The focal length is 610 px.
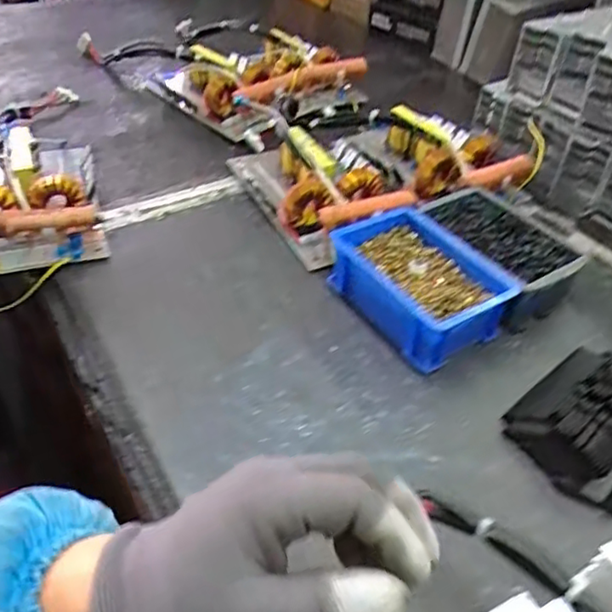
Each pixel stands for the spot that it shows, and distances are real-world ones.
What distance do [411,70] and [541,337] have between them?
2.548 feet

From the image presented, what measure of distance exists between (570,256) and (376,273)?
0.596ft

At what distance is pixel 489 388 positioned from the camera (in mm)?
499

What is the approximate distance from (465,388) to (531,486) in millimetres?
94

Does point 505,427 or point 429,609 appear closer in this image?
point 429,609

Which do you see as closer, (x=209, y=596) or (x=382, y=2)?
(x=209, y=596)

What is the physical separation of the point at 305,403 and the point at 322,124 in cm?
44.3

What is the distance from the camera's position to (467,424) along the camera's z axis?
469 millimetres

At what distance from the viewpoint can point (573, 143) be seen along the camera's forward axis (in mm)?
702

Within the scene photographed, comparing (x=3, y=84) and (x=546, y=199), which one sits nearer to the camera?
(x=546, y=199)

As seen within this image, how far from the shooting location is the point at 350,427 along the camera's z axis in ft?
1.50

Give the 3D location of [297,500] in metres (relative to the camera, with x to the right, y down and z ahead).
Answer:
(-0.003, 0.077, 0.245)

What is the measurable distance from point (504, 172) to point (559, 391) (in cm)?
28.1

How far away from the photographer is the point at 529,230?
1.974ft

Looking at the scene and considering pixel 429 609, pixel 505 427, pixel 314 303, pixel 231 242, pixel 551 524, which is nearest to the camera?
pixel 429 609

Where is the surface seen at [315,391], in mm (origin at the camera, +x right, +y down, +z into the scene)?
(8, 67, 482)

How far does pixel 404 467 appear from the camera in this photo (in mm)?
436

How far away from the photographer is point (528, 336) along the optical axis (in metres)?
0.55

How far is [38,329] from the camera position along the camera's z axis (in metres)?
0.67

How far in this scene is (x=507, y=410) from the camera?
48.2 cm

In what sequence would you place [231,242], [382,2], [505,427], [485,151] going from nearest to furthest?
[505,427] < [231,242] < [485,151] < [382,2]

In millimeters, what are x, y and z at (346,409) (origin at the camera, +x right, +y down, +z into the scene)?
(31, 79, 471)

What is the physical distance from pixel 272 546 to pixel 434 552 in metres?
0.07
